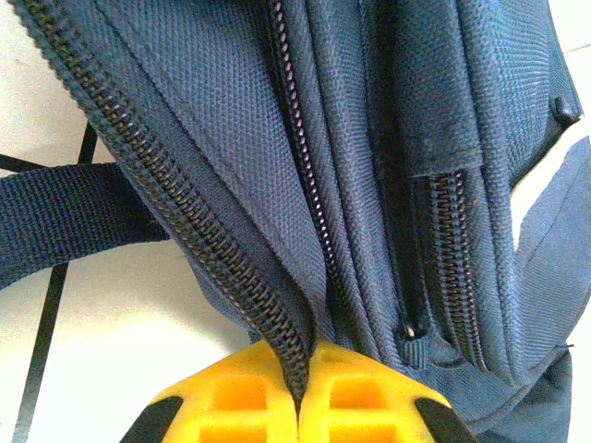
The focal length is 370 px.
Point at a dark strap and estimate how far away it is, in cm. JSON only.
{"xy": [65, 214], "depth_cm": 9.9}
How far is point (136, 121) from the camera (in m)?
0.056
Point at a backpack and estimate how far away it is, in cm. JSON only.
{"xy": [364, 171], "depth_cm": 7.4}
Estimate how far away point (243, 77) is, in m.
0.064
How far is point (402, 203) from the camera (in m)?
0.080
